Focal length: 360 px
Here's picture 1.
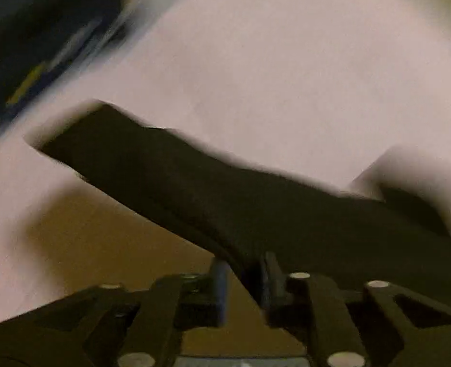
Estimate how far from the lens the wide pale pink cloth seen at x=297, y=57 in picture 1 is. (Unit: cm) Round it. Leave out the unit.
55

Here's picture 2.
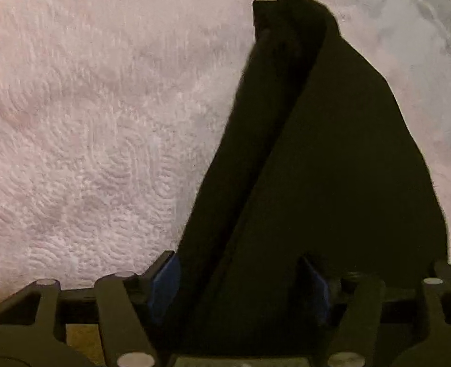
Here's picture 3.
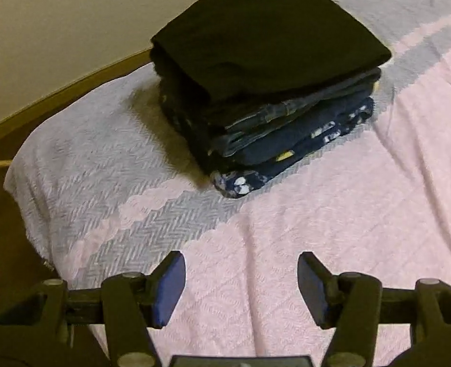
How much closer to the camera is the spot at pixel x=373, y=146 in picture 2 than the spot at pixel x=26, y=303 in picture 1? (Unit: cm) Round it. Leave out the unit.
5

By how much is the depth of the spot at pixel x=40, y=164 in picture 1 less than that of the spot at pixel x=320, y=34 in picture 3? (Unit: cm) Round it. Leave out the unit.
12

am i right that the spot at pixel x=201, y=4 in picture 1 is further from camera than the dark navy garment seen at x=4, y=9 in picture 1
Yes

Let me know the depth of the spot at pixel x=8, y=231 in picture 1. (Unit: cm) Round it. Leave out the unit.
29

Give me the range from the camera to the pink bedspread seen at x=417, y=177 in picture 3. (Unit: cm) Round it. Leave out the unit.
50

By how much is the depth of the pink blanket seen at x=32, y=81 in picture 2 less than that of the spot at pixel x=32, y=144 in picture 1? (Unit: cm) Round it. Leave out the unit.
20

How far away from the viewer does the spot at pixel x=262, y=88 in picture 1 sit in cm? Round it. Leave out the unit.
49

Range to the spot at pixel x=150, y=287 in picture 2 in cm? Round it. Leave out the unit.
10

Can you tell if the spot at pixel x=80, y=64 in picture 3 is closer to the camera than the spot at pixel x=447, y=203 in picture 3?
No

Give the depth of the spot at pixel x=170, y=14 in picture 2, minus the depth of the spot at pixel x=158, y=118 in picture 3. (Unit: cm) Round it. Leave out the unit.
-35

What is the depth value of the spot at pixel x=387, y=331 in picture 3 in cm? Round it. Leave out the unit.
37

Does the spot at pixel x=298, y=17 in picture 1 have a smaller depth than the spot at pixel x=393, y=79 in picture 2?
No

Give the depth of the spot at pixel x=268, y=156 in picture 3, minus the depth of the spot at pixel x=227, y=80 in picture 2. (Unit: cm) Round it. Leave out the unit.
27

